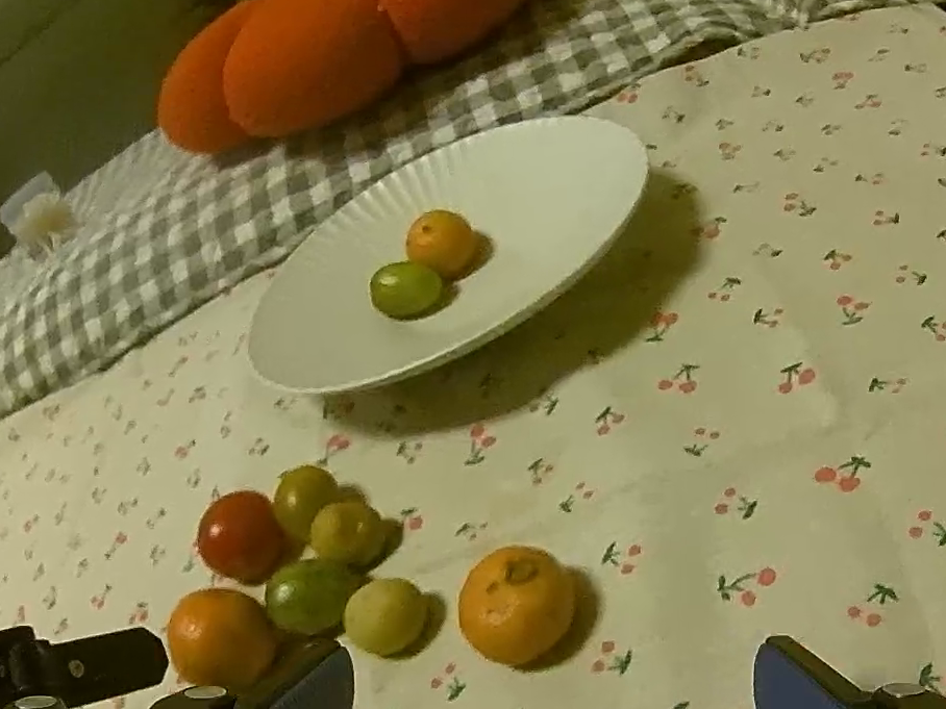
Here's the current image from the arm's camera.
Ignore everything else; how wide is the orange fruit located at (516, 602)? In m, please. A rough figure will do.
Looks like 0.03 metres.
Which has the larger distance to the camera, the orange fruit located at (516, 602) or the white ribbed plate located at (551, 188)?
The white ribbed plate.
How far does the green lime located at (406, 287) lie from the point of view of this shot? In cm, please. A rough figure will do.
I'd estimate 37 centimetres.
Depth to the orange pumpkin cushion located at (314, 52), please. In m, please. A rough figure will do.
It's roughly 0.44 metres from the lens.
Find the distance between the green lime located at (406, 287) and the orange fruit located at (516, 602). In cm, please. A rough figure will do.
Straight line: 20 centimetres.
